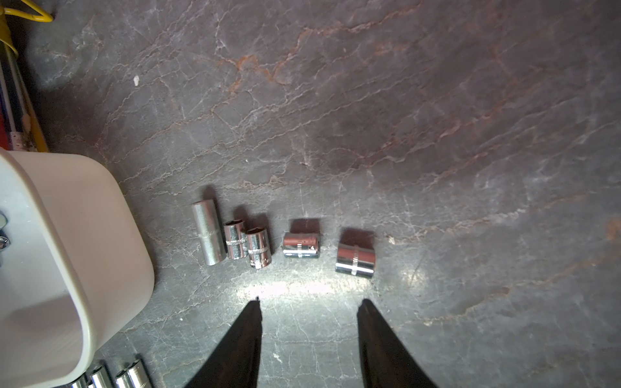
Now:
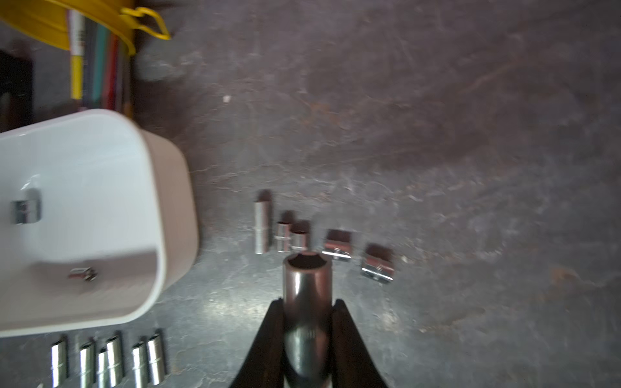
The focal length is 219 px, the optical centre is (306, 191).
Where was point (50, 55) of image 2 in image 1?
out of view
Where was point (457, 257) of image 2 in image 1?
[462, 227]
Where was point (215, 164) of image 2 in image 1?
[144, 166]
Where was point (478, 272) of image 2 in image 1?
[494, 241]
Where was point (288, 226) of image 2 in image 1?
[239, 226]
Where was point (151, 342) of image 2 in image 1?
[132, 370]
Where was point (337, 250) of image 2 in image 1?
[299, 247]
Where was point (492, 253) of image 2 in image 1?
[512, 213]
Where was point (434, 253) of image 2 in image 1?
[430, 227]
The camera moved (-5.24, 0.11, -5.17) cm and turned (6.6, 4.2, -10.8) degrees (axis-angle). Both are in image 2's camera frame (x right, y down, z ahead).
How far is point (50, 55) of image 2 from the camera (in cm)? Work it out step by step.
Match in image 1: out of view, so can't triangulate
Depth ≈ 26.3 cm
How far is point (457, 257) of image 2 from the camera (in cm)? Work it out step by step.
Match in image 1: (462, 227)
Lens distortion: small
Without the rotation = (462, 227) rotated by (-6.6, -4.2, 10.8) degrees = (432, 278)
Shift in x = 432 − 457 = -25 px
Pixels from centre = 432 − 306 = 126 px
Depth = (focal length × move right − pixels from centre × move ahead) / shift = (219 × (-5.24) − 126 × (-5.17)) / (-25) = (-1147.56 − (-651.42)) / (-25) = -496.14 / (-25) = 19.8 cm
